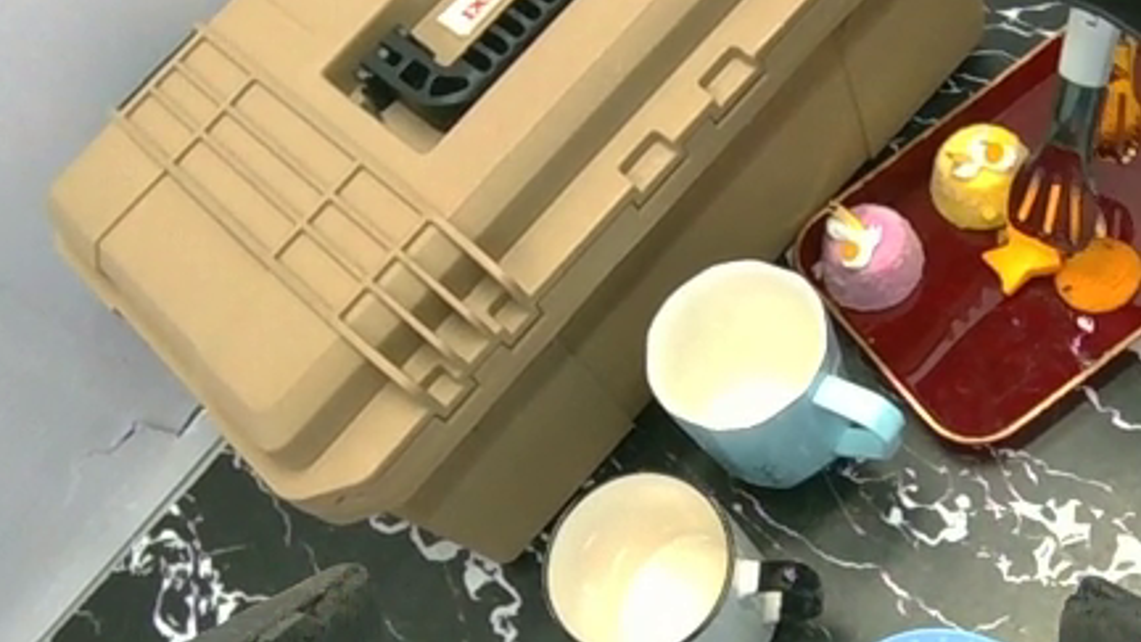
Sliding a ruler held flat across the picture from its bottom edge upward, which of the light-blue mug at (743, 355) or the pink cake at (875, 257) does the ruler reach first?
the light-blue mug
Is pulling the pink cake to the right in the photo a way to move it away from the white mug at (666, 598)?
yes
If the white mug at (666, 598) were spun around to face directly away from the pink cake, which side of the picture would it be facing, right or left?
left
